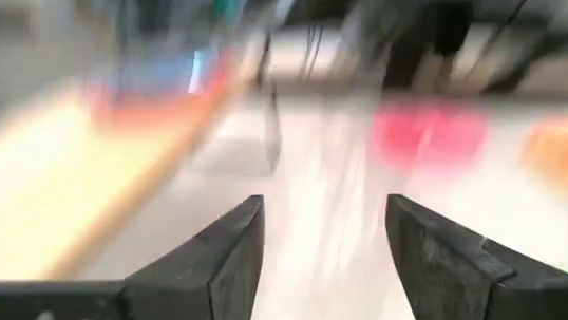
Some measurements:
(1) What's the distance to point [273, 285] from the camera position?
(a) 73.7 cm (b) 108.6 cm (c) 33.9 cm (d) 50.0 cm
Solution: c
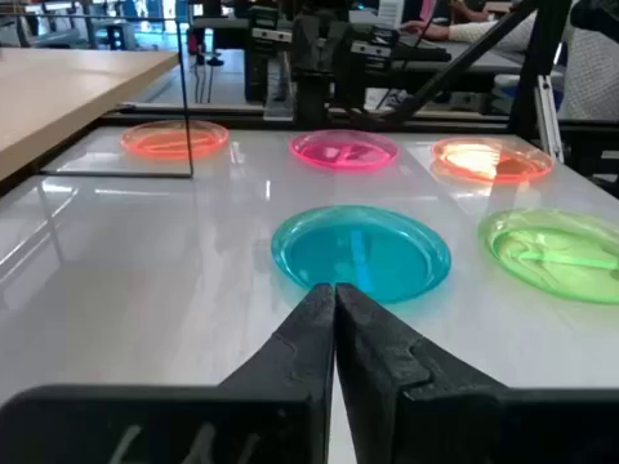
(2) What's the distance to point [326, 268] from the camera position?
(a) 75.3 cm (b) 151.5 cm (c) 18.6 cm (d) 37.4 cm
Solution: d
